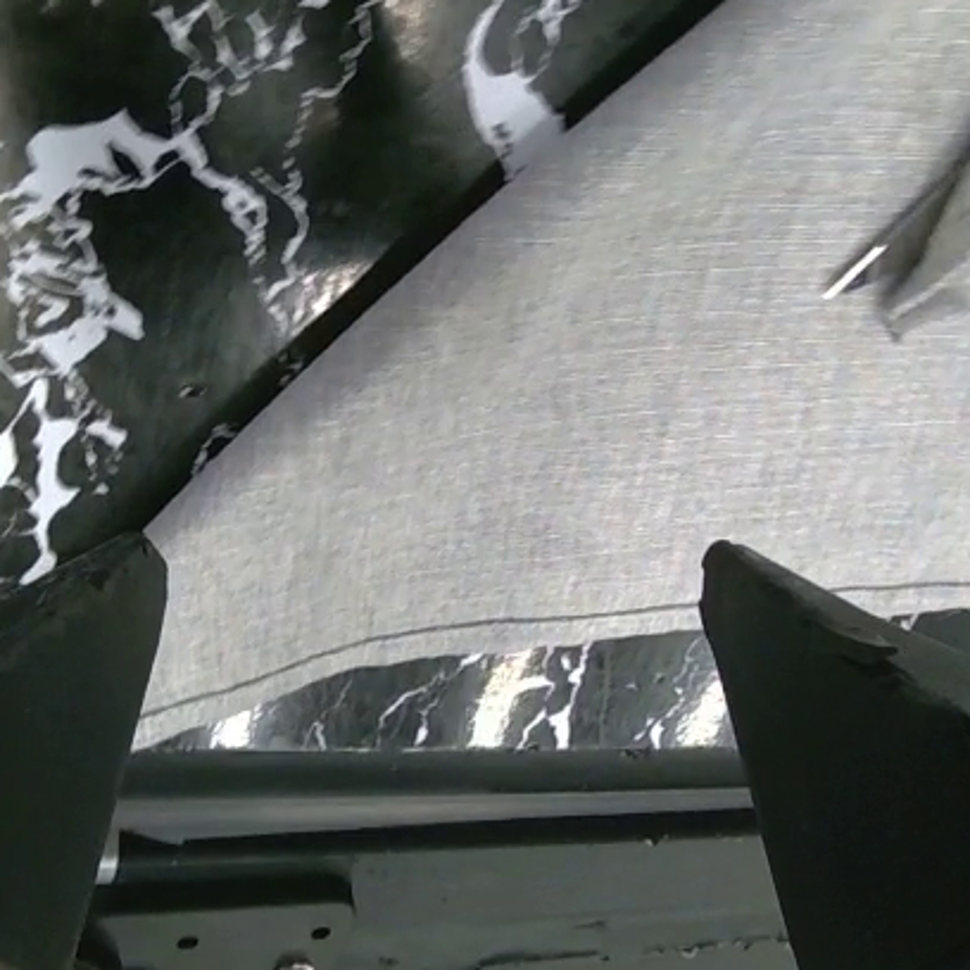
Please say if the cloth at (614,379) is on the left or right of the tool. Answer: right
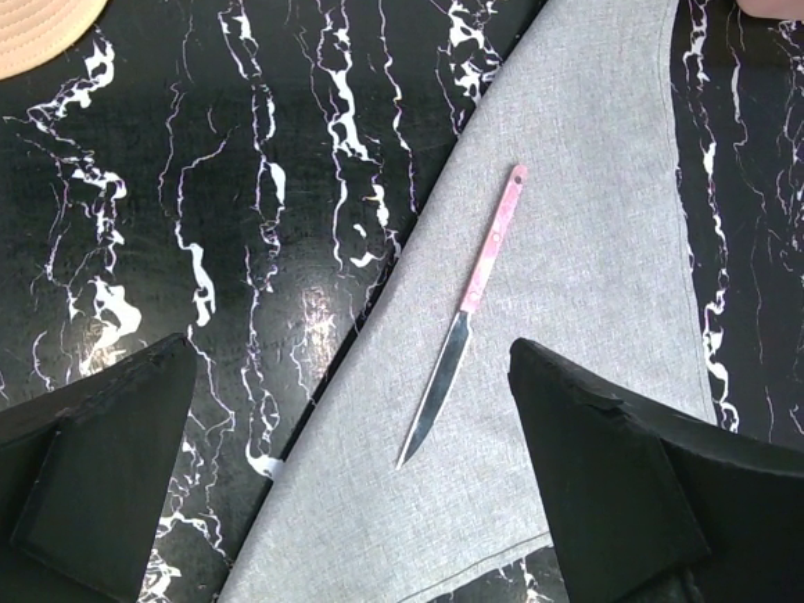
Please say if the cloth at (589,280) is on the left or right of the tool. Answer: right
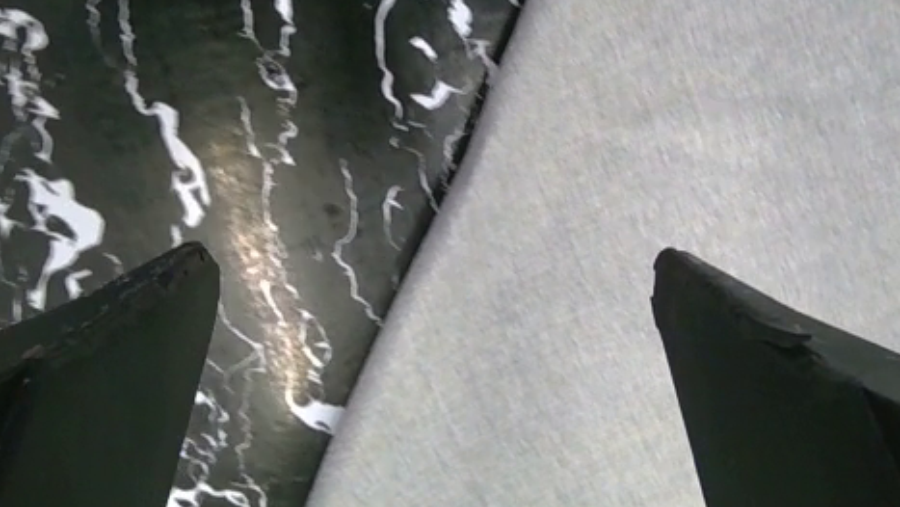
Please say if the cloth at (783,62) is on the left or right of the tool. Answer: right
